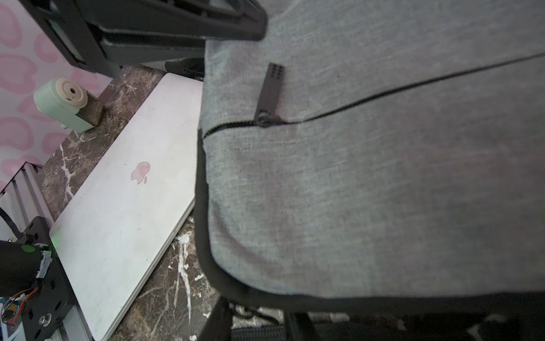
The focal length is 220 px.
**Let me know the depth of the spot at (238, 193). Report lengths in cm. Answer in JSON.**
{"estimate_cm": 8.5}

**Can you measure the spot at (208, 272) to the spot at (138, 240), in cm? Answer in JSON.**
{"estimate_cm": 22.0}

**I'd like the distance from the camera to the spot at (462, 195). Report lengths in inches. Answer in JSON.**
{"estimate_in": 3.1}

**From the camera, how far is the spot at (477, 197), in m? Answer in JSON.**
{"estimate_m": 0.079}

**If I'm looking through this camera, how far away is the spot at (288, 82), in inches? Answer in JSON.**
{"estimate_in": 4.3}

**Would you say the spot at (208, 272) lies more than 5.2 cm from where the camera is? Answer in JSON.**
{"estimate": true}

